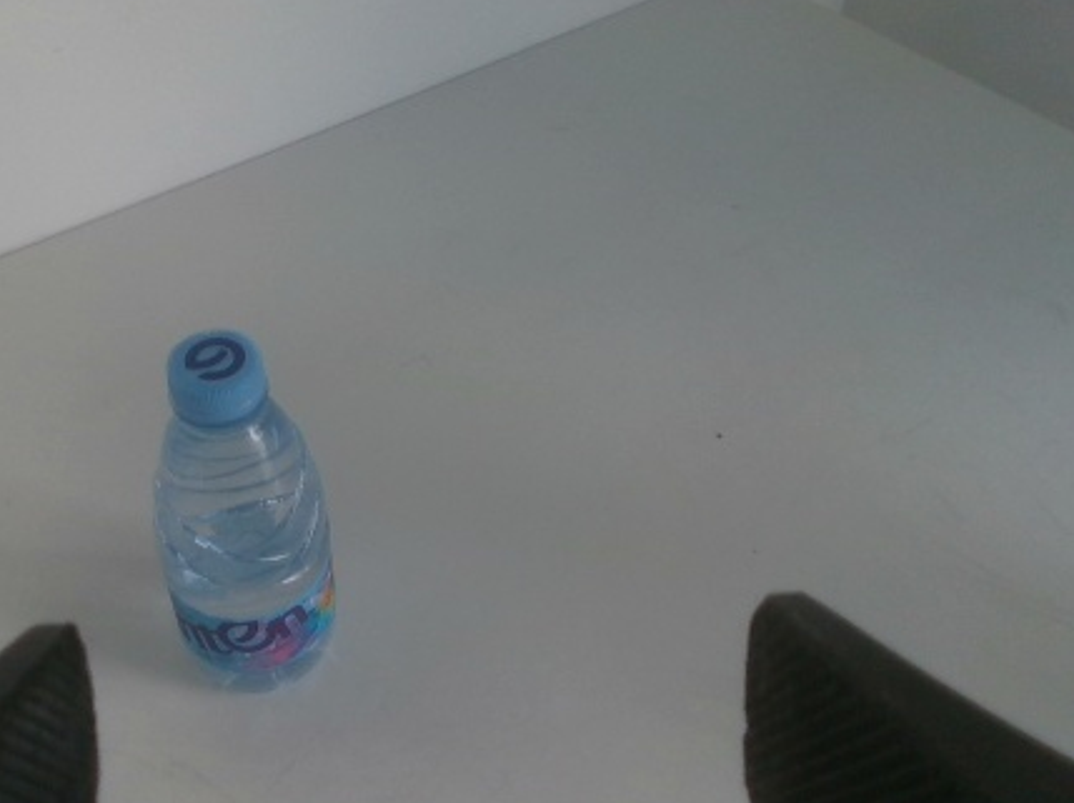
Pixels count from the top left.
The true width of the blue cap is 1.3 in.
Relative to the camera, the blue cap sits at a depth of 14.7 in.
